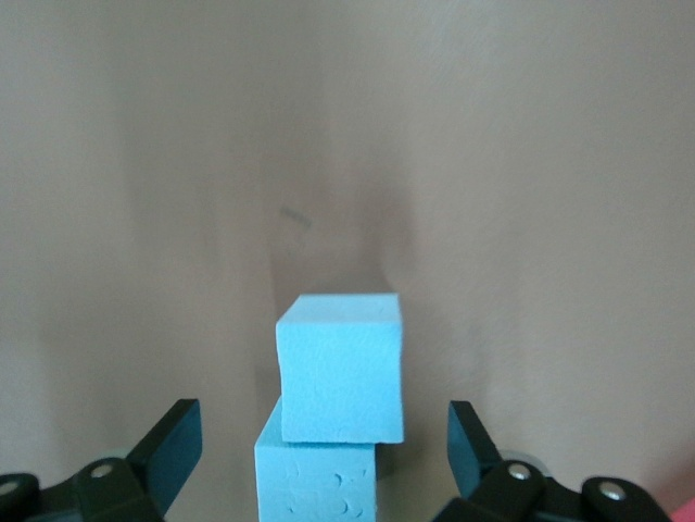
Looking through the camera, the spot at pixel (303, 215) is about 24.7 cm away.
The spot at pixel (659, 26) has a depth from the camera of 22.1 cm.
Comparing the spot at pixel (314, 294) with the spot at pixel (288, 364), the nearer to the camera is the spot at pixel (288, 364).
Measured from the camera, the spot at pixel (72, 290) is 26.3 cm away.
